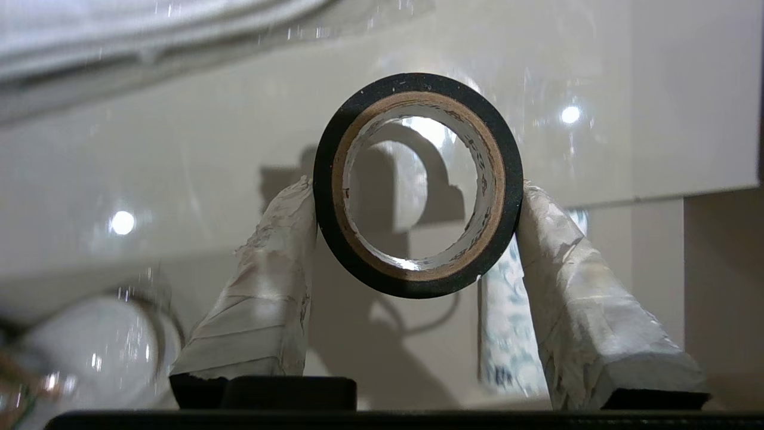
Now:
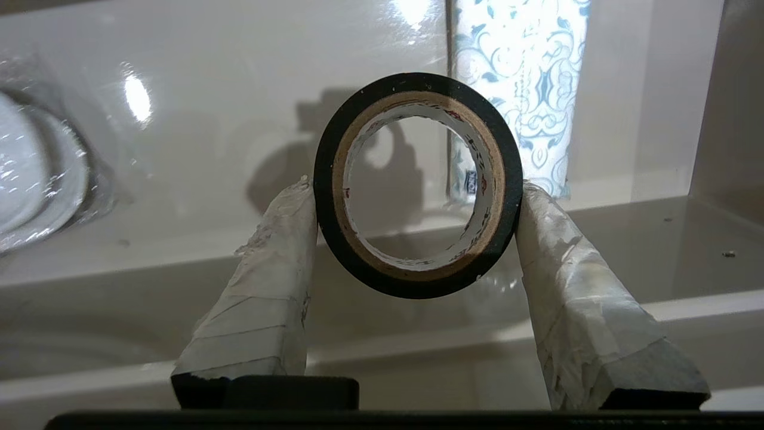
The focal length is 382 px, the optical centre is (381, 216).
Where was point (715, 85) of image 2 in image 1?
[685, 290]
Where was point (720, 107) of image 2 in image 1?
[692, 309]
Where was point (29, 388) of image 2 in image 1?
out of view
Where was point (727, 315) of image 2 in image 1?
out of view
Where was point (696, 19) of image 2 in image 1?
[662, 244]
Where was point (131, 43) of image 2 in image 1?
[228, 251]
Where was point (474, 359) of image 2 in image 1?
out of view
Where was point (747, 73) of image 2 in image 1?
[707, 291]
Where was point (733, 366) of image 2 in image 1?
out of view
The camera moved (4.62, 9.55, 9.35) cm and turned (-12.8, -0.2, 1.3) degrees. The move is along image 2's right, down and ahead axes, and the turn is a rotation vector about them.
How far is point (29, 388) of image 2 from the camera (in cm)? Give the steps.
Match in image 1: out of view, so can't triangulate
Depth ≈ 26.6 cm
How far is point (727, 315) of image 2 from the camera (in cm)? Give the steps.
Match in image 1: out of view, so can't triangulate
Depth ≈ 23.5 cm
